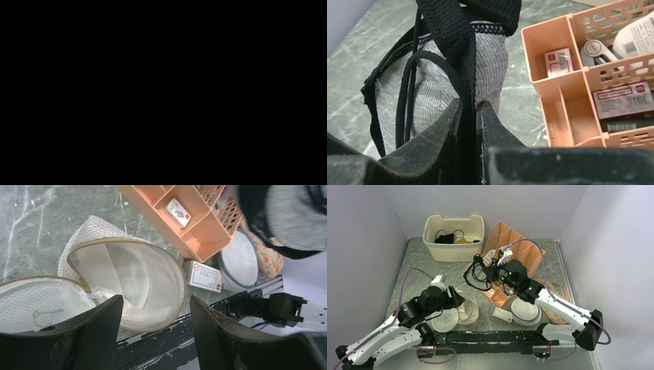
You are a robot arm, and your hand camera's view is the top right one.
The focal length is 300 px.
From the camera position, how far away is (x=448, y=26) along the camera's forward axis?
132mm

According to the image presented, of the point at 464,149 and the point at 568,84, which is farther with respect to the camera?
the point at 568,84

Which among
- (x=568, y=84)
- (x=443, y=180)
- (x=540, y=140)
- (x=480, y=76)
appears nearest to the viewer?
(x=443, y=180)

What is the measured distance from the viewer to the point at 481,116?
0.392 ft

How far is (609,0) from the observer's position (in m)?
0.431

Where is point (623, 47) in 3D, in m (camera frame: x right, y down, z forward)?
(0.182, -0.062, 0.411)

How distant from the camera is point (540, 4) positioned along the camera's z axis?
515 mm

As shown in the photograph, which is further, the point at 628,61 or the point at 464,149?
the point at 628,61

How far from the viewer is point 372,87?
19.7cm

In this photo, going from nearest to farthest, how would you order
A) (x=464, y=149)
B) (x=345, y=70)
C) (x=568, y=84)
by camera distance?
(x=464, y=149)
(x=568, y=84)
(x=345, y=70)

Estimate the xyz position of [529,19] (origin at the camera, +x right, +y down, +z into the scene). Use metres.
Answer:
(0.067, -0.126, 0.511)

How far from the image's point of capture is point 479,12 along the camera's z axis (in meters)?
0.145

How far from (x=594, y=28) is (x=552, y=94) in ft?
0.364

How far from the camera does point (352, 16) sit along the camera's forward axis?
679mm

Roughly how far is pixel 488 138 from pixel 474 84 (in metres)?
0.045

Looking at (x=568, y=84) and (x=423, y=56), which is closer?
(x=423, y=56)

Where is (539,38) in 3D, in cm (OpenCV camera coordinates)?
(6.9, -7.6, 42.2)

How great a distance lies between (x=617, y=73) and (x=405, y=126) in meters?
0.284

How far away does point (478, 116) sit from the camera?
12.4cm

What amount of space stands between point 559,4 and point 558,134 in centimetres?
22.8

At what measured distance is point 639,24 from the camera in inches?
15.61

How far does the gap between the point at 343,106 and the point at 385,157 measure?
1.885ft

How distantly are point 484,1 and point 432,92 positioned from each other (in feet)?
0.173
